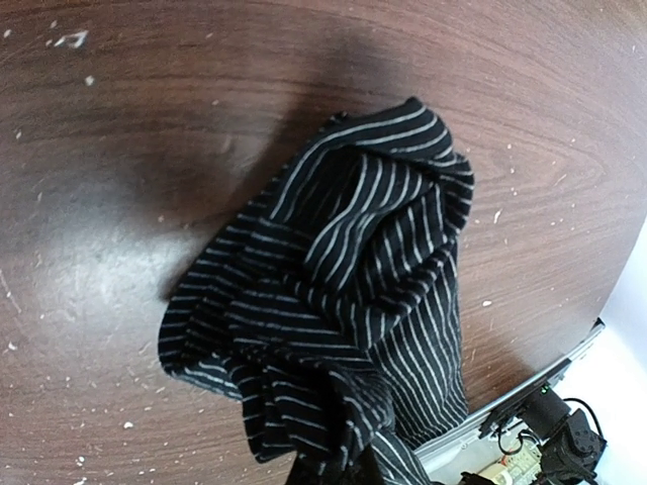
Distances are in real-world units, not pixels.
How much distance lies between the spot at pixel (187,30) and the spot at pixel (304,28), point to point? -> ~3 centimetres.
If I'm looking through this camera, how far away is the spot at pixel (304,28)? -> ~9 centimetres.
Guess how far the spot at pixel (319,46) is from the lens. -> ~9 centimetres.
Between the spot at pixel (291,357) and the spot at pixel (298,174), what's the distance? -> ~6 centimetres.
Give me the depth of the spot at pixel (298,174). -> ~10 centimetres.
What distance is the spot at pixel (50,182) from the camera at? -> ~7 centimetres.
